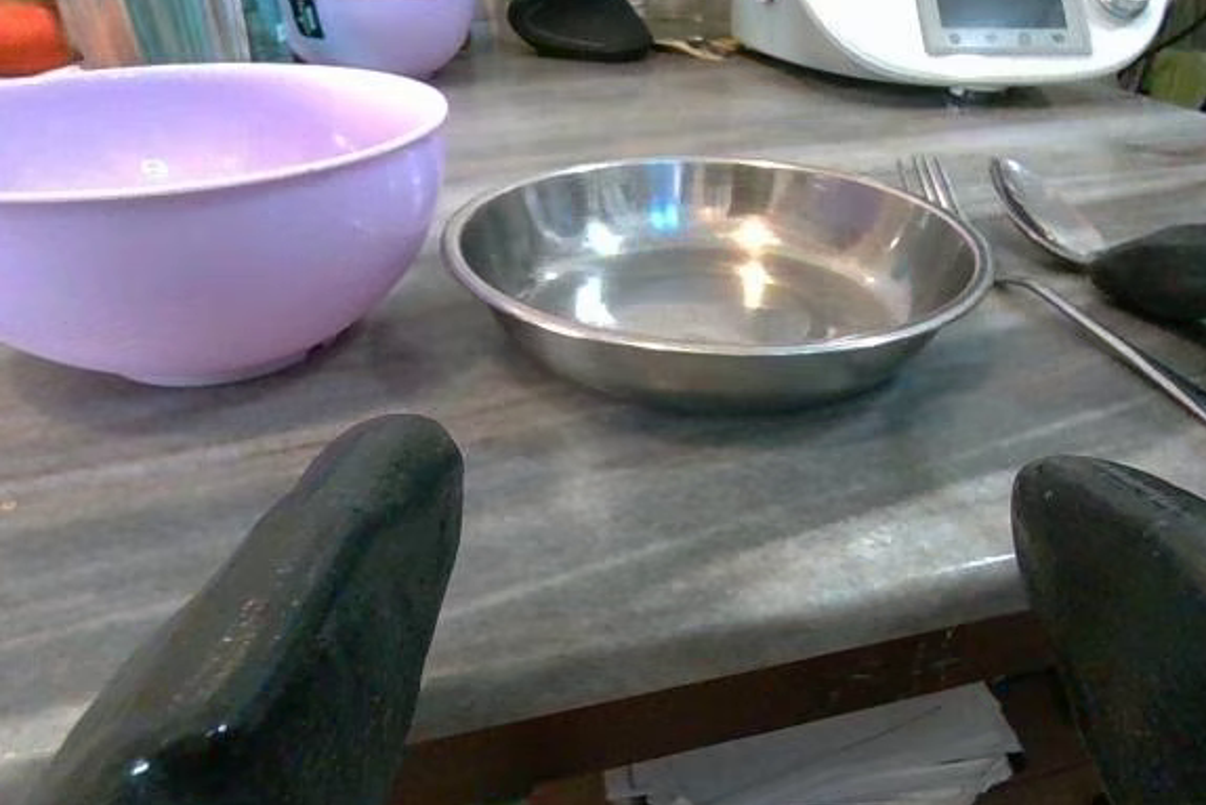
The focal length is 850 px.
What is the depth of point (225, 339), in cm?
20.2
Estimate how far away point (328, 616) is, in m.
0.06
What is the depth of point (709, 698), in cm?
17.1
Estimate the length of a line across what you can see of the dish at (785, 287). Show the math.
Physical size ≈ 14.0 cm
Opposite edges: (450, 268), (979, 298)
Size in the image = √((979 - 450)² + (298 - 268)²) = 530 px
